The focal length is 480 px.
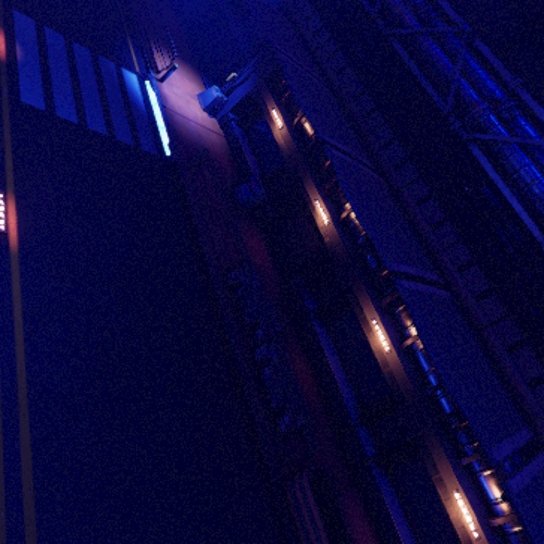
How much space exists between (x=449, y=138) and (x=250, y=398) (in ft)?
33.9

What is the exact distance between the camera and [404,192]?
629 inches

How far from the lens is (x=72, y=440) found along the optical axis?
10063 mm

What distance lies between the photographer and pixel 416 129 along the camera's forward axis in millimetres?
15908

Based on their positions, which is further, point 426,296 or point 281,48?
point 281,48

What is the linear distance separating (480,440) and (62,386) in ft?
27.6

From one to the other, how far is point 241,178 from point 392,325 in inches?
360

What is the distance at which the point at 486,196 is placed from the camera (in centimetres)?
1552

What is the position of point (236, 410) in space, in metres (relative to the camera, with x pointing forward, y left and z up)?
(13.89, 0.93, -3.63)

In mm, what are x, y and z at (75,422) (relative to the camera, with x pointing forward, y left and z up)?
(10273, 3884, -2868)

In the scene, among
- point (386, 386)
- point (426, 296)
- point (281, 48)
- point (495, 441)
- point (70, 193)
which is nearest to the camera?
point (495, 441)

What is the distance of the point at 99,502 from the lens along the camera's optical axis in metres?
9.92

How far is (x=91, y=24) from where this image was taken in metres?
18.4

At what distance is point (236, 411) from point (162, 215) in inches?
253

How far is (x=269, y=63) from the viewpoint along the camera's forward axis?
2056 cm

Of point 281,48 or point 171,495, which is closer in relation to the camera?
point 171,495

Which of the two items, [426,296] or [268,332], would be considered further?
[268,332]

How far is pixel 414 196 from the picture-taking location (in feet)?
51.8

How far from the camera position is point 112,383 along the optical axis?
1133 centimetres

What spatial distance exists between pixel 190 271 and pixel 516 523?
1121cm

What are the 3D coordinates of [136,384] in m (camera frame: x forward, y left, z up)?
(11.80, 3.12, -2.50)

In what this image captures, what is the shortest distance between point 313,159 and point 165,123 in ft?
20.4

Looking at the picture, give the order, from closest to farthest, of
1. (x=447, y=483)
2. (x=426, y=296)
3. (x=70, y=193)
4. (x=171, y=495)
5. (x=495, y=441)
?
(x=495, y=441) < (x=171, y=495) < (x=426, y=296) < (x=70, y=193) < (x=447, y=483)
